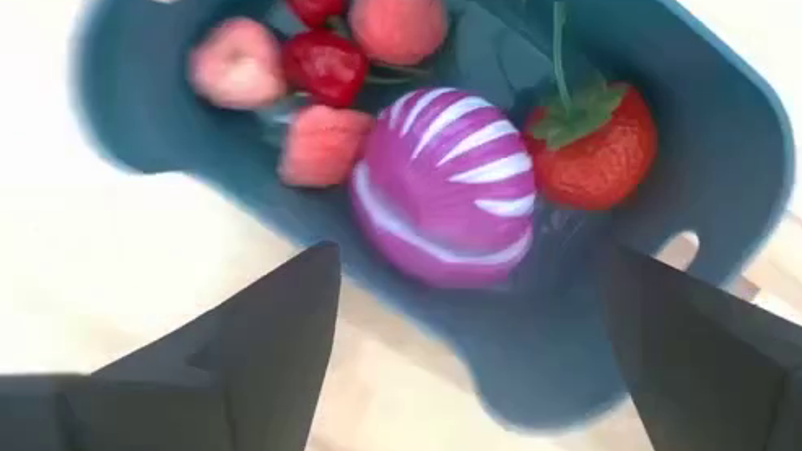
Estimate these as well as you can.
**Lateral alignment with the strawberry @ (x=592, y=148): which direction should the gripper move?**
right

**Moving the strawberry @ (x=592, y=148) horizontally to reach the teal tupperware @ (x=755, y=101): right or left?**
right

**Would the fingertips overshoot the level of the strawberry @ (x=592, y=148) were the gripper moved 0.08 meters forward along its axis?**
yep

